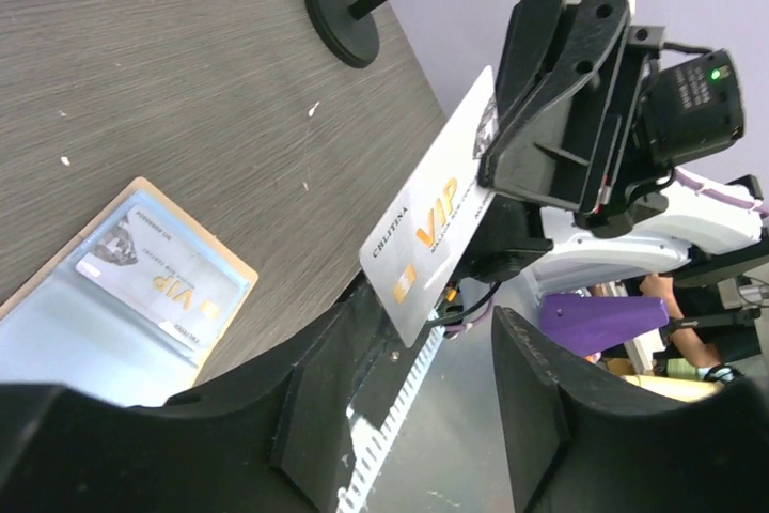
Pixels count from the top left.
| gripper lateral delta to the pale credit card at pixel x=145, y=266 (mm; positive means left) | 169 |
